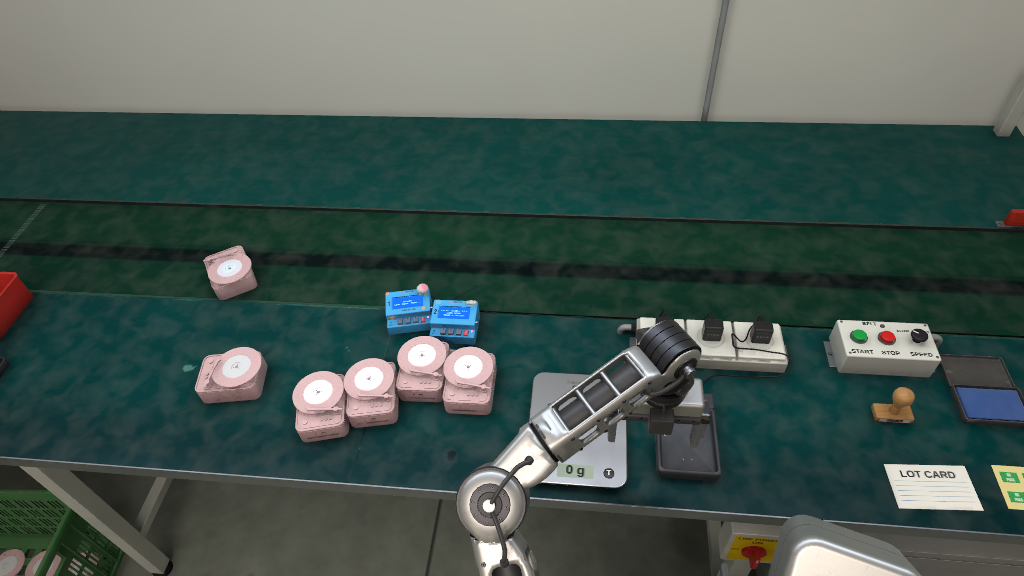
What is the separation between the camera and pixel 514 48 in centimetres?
173.2

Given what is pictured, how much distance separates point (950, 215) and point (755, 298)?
1.728 ft

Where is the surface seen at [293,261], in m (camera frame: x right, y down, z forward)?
(-0.494, -0.060, 1.527)

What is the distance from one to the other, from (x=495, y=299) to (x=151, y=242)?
84.7cm

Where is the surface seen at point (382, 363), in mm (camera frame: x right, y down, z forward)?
(-240, 140, 1250)

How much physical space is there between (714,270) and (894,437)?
46.7 centimetres

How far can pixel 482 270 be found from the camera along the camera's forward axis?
58.12 inches

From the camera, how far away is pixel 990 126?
1.714m

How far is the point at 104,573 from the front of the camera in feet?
5.805

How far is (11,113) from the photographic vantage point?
2.005 m

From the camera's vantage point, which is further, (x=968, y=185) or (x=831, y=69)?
(x=831, y=69)

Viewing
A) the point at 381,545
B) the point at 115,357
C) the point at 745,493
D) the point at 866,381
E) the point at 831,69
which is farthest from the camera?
the point at 381,545

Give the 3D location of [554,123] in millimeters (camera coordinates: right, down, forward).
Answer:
(115, -444, 1824)

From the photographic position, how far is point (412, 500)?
192.4cm

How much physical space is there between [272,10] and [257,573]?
1.476 m

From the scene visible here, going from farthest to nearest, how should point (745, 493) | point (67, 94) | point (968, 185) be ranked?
point (67, 94) > point (968, 185) > point (745, 493)

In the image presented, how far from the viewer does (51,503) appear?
1.740 m

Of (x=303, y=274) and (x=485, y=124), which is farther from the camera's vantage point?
(x=485, y=124)

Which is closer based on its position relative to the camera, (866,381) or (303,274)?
(866,381)

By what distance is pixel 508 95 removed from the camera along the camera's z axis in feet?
6.020

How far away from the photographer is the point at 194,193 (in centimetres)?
170.0

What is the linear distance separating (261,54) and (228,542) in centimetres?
133.9

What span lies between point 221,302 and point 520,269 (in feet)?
2.110
